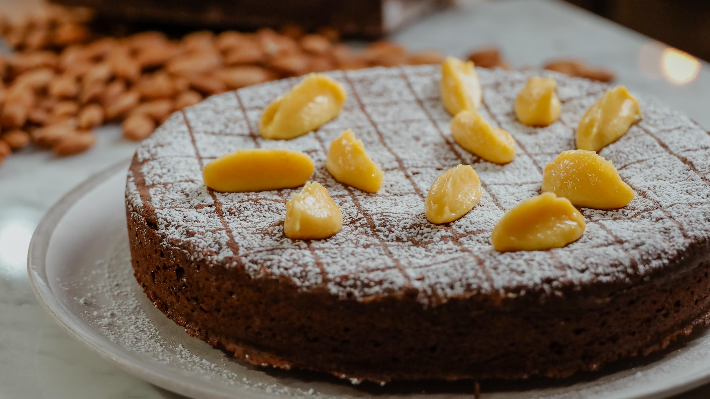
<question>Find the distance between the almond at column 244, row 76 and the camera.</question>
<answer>About 0.386 meters</answer>
